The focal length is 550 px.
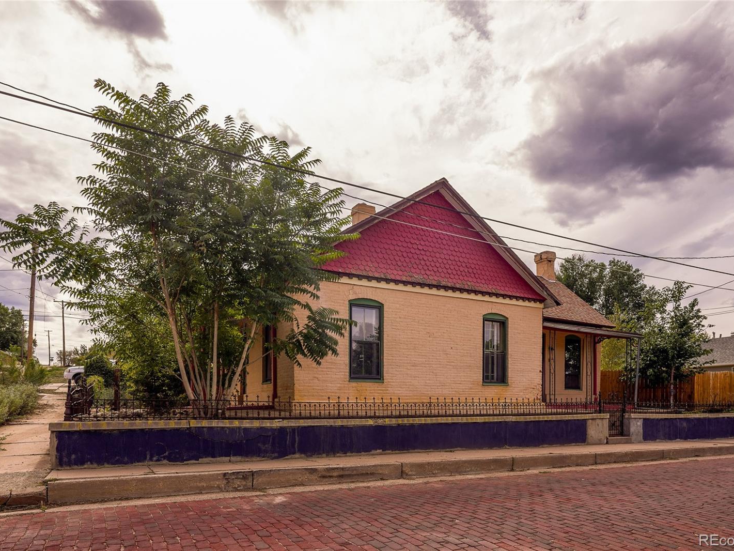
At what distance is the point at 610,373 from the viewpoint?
23753 mm

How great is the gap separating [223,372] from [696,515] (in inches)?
355

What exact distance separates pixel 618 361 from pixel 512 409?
26203mm

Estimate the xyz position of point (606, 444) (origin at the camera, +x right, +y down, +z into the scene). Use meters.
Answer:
(6.60, 4.65, 15.10)

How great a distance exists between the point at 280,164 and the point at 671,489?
365 inches

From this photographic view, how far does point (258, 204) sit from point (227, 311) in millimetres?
2500

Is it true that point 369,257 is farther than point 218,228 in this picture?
Yes

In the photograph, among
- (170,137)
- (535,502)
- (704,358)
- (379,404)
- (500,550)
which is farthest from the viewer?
(704,358)

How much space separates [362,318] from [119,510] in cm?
801

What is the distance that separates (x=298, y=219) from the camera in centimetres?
1070

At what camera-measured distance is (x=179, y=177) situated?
10.3 m

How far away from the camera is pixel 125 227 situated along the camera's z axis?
10504 millimetres

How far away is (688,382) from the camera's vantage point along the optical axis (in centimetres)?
2068

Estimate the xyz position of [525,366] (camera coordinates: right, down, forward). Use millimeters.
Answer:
(4844, 2785, 16730)

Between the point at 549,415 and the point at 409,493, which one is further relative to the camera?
the point at 549,415

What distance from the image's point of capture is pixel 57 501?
7.40 metres

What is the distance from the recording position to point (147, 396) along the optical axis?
622 inches

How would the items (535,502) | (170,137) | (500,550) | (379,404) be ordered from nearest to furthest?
(500,550), (535,502), (170,137), (379,404)

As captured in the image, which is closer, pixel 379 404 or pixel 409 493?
pixel 409 493

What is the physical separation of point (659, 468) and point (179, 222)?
11.6 m

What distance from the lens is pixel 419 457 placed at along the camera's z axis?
436 inches

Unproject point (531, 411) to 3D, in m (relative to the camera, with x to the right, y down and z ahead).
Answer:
(4.46, 3.68, 14.87)

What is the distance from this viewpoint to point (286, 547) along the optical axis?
18.0 feet
